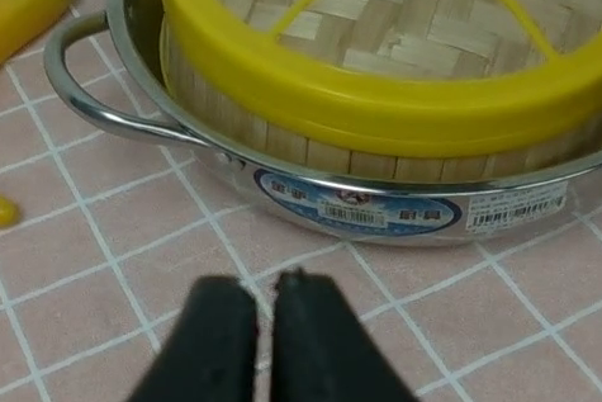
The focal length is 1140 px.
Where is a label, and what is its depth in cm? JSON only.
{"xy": [382, 216], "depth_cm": 43.7}
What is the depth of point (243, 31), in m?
0.449
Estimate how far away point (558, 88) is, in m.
0.424
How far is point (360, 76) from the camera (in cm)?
42.8
